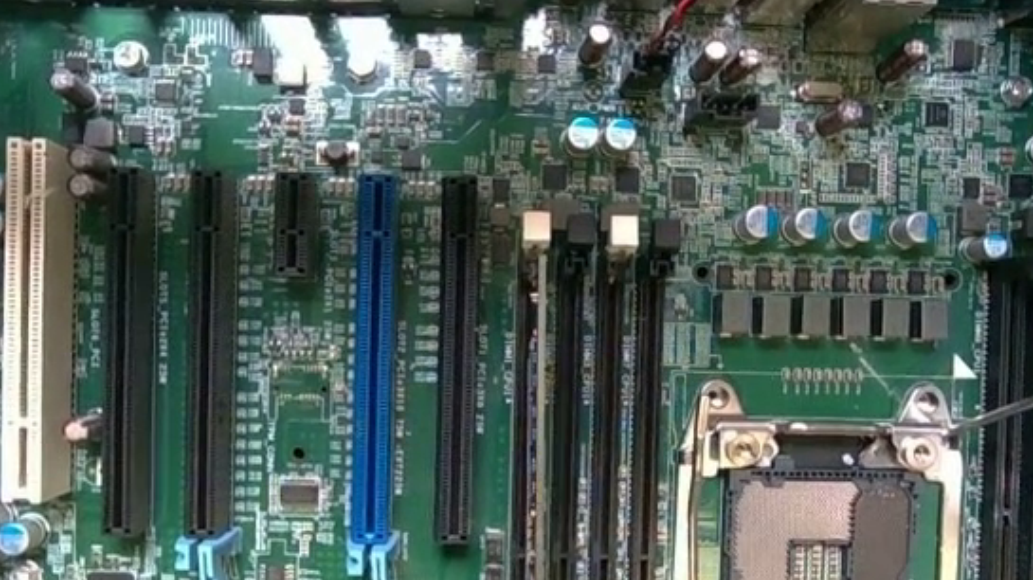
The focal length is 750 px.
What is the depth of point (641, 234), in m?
0.193
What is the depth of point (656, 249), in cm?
17.6
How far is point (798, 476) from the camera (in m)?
0.193
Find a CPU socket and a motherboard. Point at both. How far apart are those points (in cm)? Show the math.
CPU socket: at (817, 571), depth: about 19.5 cm
Motherboard: at (309, 448), depth: about 19.2 cm
Offset in the image plane: about 13.7 cm
Depth offset = 19.5 - 19.2 = 0.3 cm
Straight-line distance = sqrt(offset in the image plane^2 + depth offset^2) = sqrt(13.7^2 + 0.3^2) = 13.7 cm
